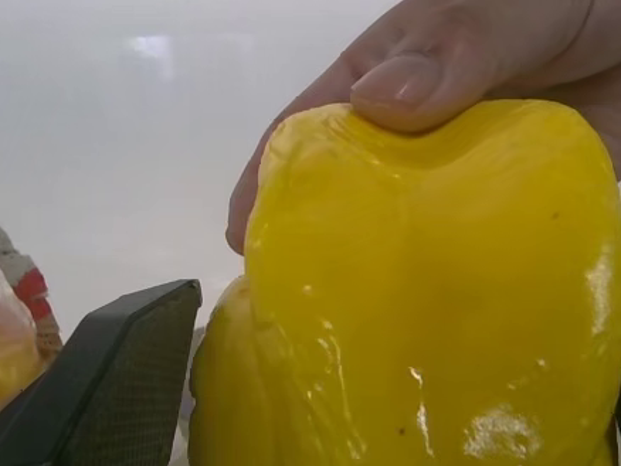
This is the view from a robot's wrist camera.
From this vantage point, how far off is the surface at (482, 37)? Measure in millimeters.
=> 102 millimeters or so.
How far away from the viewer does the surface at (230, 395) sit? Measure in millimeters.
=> Close to 78 millimeters.
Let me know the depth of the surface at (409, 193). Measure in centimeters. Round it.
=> 8 centimeters or so.
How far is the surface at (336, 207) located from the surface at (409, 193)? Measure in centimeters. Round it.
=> Approximately 1 centimeter.
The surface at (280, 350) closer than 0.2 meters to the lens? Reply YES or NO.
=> YES
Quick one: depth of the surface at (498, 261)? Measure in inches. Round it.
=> Maybe 3 inches.
